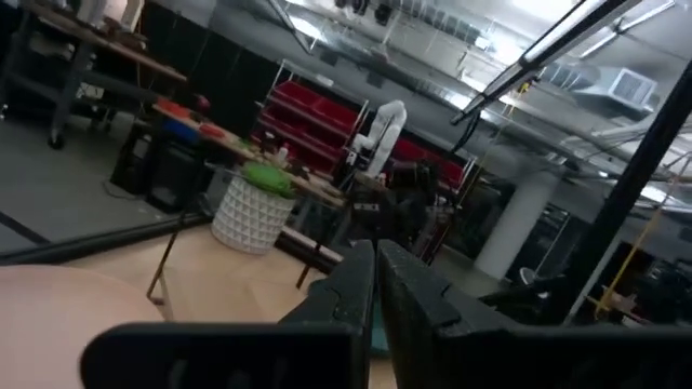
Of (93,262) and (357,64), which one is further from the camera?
(357,64)

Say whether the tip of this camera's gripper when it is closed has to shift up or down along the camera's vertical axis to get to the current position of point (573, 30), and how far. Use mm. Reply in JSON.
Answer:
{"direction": "up", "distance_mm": 811}

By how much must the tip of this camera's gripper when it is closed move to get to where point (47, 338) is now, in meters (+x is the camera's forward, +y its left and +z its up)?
(0.185, 0.267, -0.101)

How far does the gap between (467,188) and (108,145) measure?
12.442 feet

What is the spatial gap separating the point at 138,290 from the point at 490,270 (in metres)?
4.31

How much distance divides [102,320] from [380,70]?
4224mm

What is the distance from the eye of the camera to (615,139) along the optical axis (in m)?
3.32

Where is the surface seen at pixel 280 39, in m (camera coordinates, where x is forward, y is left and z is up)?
(4.290, 0.836, 1.947)

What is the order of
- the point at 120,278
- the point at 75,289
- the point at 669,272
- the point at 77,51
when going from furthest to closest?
the point at 669,272, the point at 77,51, the point at 120,278, the point at 75,289

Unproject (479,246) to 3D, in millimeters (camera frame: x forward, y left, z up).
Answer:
(4249, -1594, -601)

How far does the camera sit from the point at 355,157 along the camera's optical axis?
2.64m

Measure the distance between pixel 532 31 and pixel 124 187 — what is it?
3.51 m

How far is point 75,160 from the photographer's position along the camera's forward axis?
2732 mm

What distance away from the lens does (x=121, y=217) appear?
225.9 cm

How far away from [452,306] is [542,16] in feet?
11.18

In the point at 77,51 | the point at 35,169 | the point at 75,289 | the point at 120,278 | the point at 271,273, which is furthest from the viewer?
the point at 77,51

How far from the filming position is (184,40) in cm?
411.0

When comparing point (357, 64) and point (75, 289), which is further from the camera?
point (357, 64)

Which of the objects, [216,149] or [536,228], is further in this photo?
[536,228]

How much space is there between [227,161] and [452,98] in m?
2.64

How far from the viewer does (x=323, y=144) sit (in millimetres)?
3543

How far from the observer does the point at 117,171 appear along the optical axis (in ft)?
8.63

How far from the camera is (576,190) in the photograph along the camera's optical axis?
408.9cm

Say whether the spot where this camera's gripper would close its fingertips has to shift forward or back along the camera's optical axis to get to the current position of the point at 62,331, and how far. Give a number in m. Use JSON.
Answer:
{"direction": "forward", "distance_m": 0.199}

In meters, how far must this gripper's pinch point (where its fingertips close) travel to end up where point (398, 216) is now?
0.47

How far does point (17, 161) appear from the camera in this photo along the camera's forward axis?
7.503 feet

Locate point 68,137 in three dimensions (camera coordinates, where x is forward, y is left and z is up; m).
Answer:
(3.115, 2.518, 0.538)
